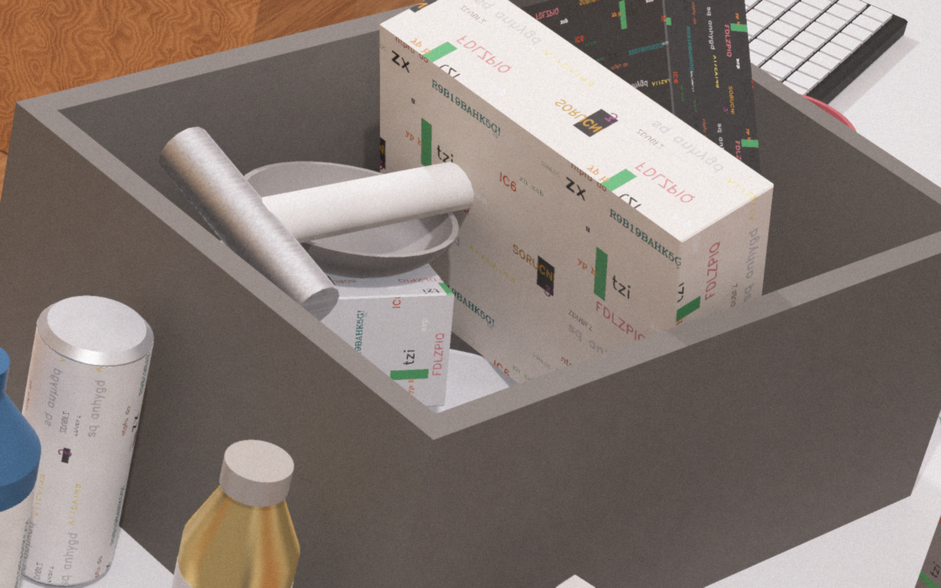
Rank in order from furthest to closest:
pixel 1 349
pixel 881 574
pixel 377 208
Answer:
pixel 881 574
pixel 377 208
pixel 1 349

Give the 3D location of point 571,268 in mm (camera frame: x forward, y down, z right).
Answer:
(1554, -12, 49)

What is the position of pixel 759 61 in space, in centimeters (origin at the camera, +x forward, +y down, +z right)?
(207.8, -15.0, 18.6)

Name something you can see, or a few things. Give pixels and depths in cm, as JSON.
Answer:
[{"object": "bottle", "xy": [242, 525], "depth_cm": 137.3}]

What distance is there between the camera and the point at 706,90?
1616 millimetres

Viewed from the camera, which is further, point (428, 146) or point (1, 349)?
point (428, 146)

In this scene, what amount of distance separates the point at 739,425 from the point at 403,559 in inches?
8.74

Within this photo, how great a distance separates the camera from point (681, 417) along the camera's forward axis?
4.947 feet

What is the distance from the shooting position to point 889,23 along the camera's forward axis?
7.127 feet

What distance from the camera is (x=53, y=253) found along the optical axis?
1.54m

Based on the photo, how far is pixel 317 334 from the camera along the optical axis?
1.42m

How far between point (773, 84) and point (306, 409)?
0.40 m

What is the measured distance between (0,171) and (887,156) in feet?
4.83

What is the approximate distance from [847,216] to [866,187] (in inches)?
0.88

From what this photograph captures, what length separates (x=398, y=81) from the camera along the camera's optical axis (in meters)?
1.60

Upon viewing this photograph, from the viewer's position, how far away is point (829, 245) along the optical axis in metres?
1.70

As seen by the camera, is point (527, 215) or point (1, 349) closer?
point (1, 349)

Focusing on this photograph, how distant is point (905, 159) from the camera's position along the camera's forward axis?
80.48 inches
